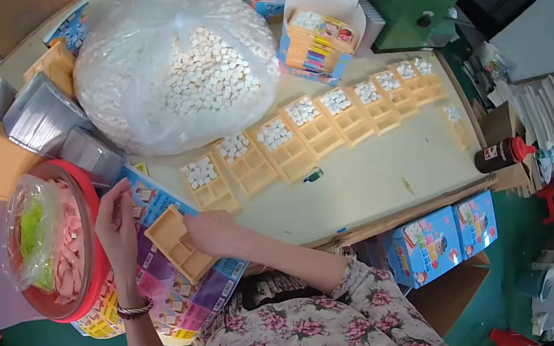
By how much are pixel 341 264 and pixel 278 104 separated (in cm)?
36.3

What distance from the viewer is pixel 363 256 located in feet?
2.383

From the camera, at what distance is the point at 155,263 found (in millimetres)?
433

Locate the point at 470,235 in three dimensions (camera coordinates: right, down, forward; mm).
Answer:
(496, 139, 483)

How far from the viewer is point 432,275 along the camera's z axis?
45.1 cm

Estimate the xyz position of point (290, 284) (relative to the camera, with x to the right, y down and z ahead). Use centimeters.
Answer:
(2.5, 20.7, 43.7)

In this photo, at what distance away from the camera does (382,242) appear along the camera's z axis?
560 millimetres

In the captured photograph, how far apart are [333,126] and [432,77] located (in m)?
0.385

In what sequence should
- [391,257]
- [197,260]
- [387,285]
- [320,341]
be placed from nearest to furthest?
[320,341] < [387,285] < [197,260] < [391,257]

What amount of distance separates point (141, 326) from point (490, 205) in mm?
842

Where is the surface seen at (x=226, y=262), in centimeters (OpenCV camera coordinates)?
(-9.7, 16.8, 44.7)

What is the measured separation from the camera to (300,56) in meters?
0.508

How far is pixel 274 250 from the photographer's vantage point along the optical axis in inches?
13.68

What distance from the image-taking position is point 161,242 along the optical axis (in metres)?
0.415

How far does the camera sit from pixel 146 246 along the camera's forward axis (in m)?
0.444

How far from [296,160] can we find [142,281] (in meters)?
0.400

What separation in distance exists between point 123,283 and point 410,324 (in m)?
0.370

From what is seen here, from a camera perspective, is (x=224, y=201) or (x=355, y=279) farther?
(x=224, y=201)

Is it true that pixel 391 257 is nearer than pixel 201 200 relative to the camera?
No

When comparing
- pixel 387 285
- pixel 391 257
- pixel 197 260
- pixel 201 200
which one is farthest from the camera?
pixel 391 257

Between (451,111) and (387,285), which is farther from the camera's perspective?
(451,111)

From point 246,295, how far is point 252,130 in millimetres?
327

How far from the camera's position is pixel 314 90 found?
556mm
